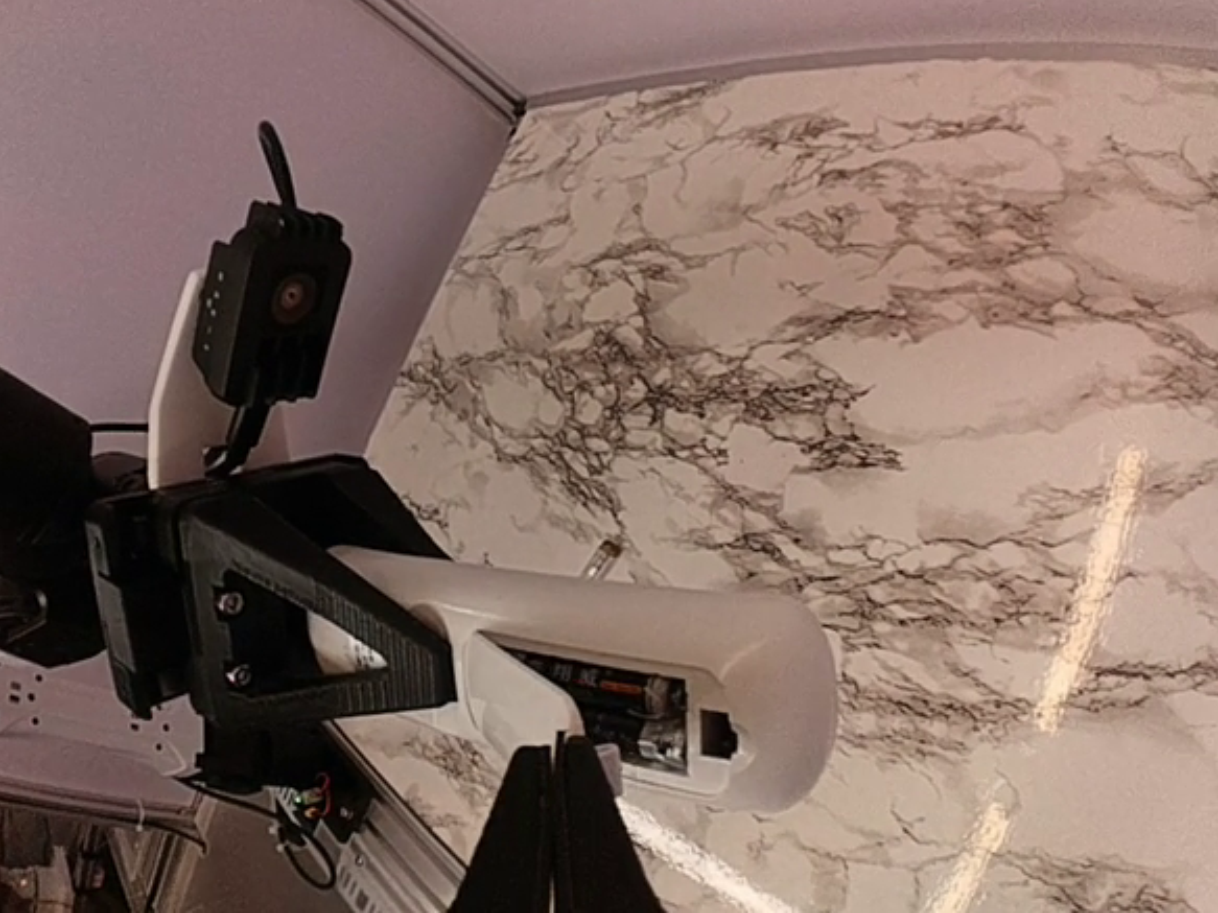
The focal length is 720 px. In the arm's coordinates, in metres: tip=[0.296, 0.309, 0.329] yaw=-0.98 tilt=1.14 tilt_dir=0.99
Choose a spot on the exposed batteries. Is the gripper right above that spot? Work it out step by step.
Exposed batteries: at (604, 707)
Where the gripper would land: (684, 765)
Offset right in the picture ≈ -0.013 m
Offset up in the picture ≈ 0.013 m
Picture right, in the arm's axes = (cos(yaw), sin(yaw)) = (cos(-0.98), sin(-0.98)) = (0.557, -0.830)
Picture up, in the arm's axes = (-sin(yaw), cos(yaw)) = (0.830, 0.557)
Move = offset right · picture right + offset up · picture up = -0.013 · (0.557, -0.830) + 0.013 · (0.830, 0.557) = (0.004, 0.018) m
Goal = tip + move = (0.296, 0.309) + (0.004, 0.018) = (0.300, 0.327) m
Length of the move = √(0.004² + 0.018²) = 0.018 m
Lined up (within 0.02 m)? 0.018 < 0.02, so yes
